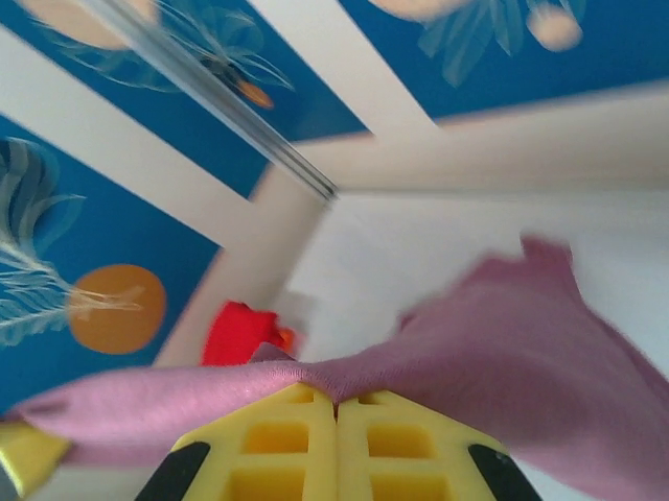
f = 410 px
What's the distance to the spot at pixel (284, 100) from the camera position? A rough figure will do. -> 69 centimetres
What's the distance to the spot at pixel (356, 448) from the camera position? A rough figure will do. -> 6 centimetres
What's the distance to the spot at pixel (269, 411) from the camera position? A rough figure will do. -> 7 centimetres
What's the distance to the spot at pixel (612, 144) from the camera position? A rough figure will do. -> 43 centimetres
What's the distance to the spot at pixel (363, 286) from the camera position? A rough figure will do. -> 68 centimetres
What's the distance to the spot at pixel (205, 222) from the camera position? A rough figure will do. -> 80 centimetres
